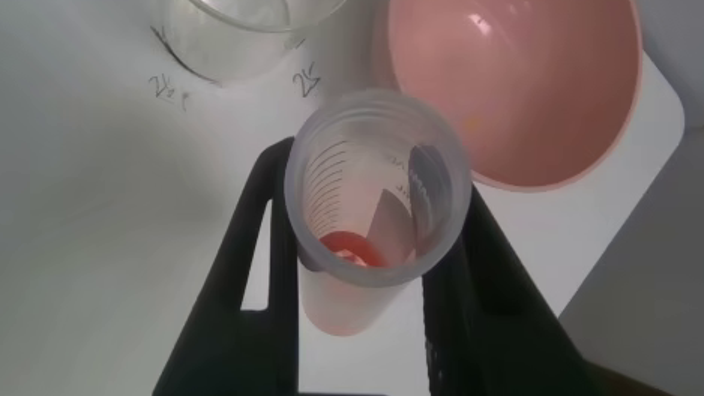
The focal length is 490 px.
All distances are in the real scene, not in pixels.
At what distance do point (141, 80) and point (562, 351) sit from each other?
23.8cm

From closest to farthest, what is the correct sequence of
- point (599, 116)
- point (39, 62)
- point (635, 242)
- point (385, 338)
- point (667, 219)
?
point (39, 62), point (599, 116), point (385, 338), point (667, 219), point (635, 242)

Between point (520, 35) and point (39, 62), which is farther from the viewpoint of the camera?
point (520, 35)

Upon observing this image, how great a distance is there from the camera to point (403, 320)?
305mm

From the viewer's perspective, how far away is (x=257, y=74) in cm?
26.8

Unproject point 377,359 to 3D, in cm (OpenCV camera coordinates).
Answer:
(1.5, 9.7, 29.9)

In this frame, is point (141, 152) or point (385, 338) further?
point (385, 338)

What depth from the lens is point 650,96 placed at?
38.0cm

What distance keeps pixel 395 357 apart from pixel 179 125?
0.187m

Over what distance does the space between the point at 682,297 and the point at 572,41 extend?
1.228 ft

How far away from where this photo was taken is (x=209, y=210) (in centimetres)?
26.1

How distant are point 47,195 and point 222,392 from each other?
0.215 m

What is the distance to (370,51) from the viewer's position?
29.3 cm

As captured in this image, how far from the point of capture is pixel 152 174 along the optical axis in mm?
250

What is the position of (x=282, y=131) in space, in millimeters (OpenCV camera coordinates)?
(-40, -38, 275)

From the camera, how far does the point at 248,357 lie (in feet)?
0.235

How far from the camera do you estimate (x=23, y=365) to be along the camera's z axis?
23.0 cm
